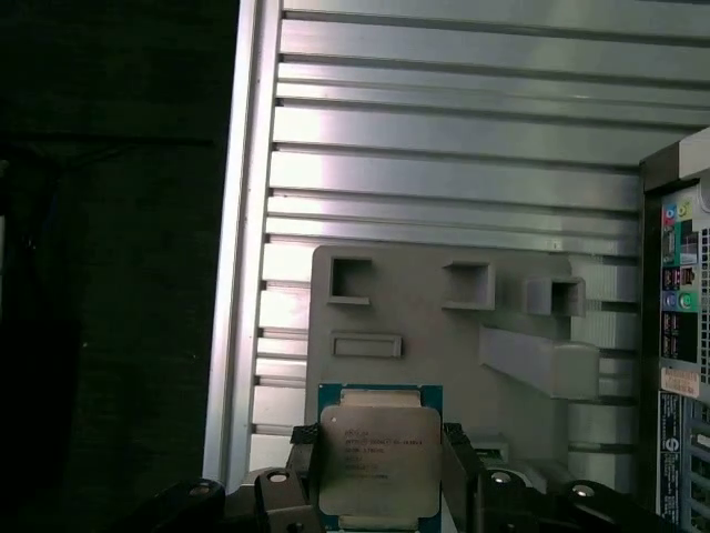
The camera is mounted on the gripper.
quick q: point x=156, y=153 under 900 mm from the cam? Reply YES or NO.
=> NO
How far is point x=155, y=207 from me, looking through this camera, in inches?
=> 47.6 in
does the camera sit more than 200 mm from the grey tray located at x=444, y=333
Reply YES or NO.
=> YES
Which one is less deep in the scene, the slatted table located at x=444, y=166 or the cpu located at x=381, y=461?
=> the cpu
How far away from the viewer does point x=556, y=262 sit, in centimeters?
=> 37.1 cm
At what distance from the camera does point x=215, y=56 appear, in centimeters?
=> 123.5 cm
